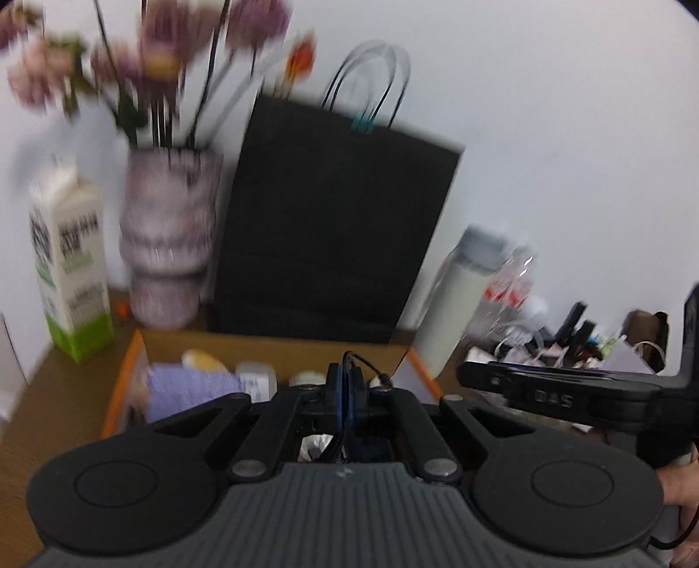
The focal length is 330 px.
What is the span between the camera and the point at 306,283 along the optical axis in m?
0.40

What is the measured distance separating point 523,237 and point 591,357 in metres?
0.42

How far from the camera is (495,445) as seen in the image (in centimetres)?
6.3

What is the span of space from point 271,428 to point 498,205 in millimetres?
550

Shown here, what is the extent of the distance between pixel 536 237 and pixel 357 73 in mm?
445

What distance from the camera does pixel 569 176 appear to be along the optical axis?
501 millimetres

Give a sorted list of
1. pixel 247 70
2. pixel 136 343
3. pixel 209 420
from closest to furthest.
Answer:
1. pixel 209 420
2. pixel 136 343
3. pixel 247 70

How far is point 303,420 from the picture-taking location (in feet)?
0.30

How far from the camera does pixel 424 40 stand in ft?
1.16

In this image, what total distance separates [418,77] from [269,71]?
206 mm

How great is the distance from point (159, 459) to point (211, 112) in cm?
42.6

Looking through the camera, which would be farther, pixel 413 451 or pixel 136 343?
pixel 136 343

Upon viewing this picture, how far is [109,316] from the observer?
326 millimetres

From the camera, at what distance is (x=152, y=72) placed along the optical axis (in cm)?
17.8

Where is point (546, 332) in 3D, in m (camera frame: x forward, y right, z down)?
(0.653, 0.463, 0.091)

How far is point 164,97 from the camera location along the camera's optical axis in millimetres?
218

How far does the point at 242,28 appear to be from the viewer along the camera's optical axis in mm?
198

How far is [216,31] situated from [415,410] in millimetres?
301

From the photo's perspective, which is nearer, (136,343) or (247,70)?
(136,343)

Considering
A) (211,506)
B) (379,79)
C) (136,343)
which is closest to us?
(211,506)

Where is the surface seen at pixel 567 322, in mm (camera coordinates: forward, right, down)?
(700, 568, 74)

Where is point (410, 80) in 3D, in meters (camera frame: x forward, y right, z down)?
(0.385, 0.091, -0.300)
